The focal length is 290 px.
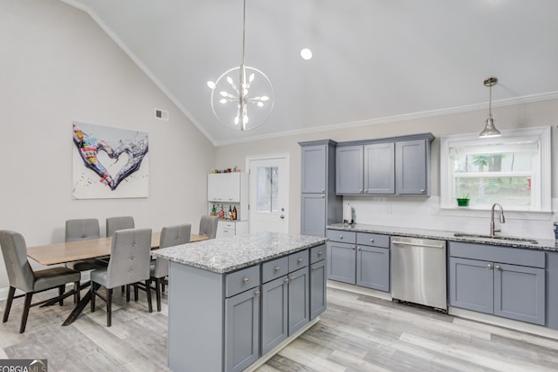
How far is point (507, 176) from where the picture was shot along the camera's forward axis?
3.62m

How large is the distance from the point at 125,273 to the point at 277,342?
181 centimetres

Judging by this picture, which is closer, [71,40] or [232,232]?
[71,40]

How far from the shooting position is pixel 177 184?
5.77 metres

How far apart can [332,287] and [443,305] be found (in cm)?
145

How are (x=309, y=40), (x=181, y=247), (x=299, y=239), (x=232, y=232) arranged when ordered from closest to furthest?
1. (x=181, y=247)
2. (x=299, y=239)
3. (x=309, y=40)
4. (x=232, y=232)

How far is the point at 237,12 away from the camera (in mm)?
3722

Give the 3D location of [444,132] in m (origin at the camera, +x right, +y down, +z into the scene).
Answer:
(2.22, -0.71, 3.95)

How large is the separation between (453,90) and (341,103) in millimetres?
1455

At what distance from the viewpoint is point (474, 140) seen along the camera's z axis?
3.76 m

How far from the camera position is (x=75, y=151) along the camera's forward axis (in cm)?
436

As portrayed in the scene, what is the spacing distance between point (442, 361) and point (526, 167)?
2550mm

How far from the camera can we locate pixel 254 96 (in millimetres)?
4864

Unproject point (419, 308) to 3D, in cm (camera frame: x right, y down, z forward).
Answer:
(171, 149, 357)

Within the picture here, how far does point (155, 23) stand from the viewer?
4252mm

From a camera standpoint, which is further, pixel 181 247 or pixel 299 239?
pixel 299 239

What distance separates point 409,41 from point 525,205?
237 centimetres

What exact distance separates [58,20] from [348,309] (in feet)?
18.2

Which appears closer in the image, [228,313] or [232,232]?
[228,313]

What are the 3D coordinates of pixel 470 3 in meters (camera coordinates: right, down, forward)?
(1.77, -1.69, 2.72)

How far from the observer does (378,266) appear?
151 inches

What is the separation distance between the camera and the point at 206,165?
20.9 feet

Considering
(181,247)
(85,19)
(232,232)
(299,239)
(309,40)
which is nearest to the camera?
(181,247)
